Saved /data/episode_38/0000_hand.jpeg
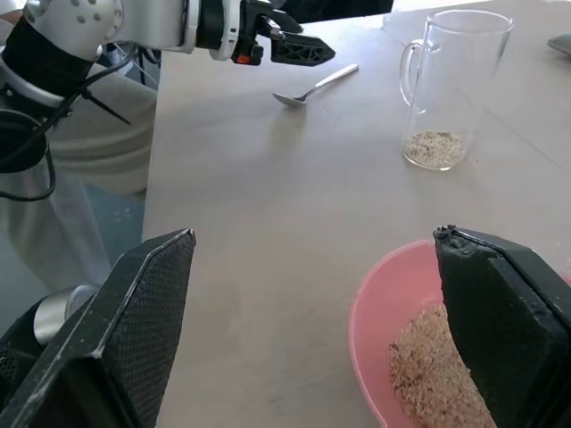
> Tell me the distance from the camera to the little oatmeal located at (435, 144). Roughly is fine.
Depth: 346 mm.
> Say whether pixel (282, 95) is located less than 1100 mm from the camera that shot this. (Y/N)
Y
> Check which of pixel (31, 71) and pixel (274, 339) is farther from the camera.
Probably pixel (31, 71).
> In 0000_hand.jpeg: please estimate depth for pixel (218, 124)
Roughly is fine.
Maybe 433 mm.
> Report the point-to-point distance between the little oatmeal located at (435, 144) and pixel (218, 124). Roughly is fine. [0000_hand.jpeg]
I get 249 mm.
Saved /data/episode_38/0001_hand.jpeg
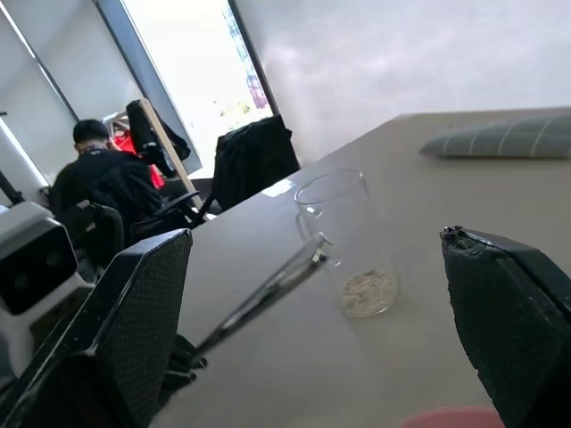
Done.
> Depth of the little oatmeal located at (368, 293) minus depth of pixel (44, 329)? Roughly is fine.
153 mm more distance.
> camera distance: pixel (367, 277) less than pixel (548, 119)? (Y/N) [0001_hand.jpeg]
Y
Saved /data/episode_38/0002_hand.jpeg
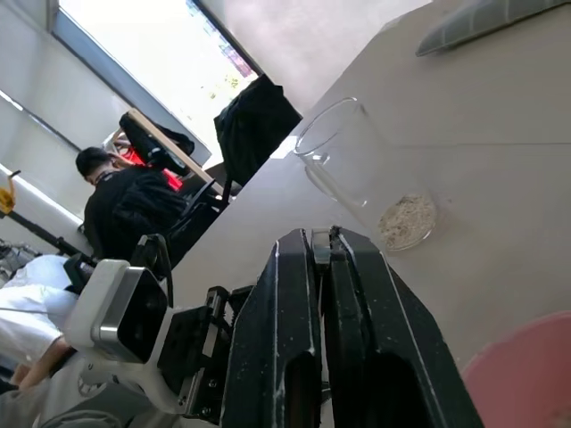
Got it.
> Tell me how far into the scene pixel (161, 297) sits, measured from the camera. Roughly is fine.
I'd say 210 mm.
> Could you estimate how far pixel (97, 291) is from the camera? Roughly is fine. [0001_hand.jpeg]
Depth: 67 mm.
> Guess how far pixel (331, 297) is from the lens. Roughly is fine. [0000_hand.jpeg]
I'd say 249 mm.
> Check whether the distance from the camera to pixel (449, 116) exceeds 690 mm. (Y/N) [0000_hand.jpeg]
N
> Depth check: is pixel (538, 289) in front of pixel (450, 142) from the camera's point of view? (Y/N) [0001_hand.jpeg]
Y
